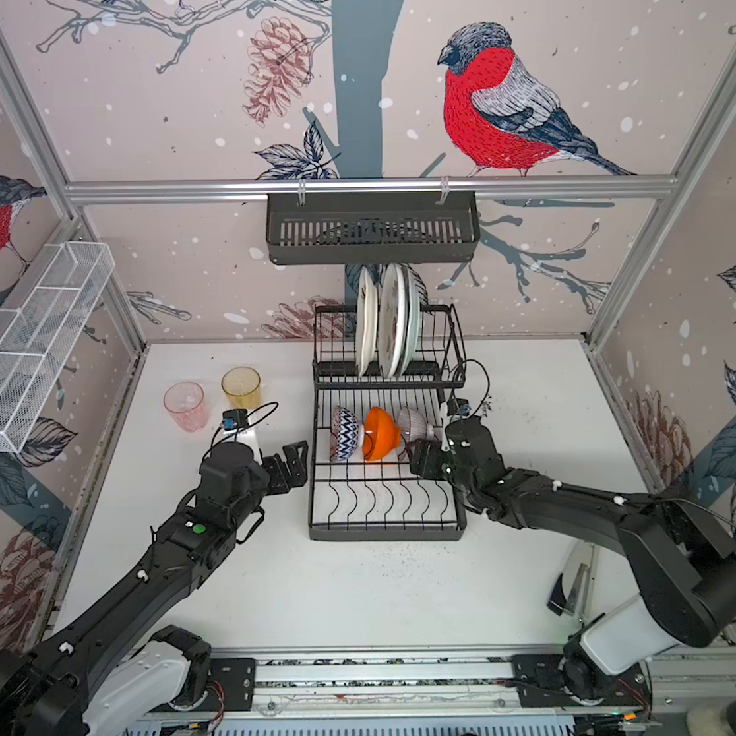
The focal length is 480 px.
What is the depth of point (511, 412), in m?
1.091
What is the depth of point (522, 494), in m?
0.635
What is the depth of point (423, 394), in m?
1.104
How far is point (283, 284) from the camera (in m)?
1.141
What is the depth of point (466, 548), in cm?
89.5
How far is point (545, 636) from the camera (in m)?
0.799
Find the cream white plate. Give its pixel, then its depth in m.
(367, 301), 0.761 m
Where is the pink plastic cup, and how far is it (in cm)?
(188, 409), 100.2 cm
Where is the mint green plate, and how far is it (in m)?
(404, 293), 0.767 m
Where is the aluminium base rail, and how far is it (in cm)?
(432, 698), 73.6 cm
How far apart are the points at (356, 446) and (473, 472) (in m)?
0.285
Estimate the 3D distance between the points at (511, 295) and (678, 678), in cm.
81.2
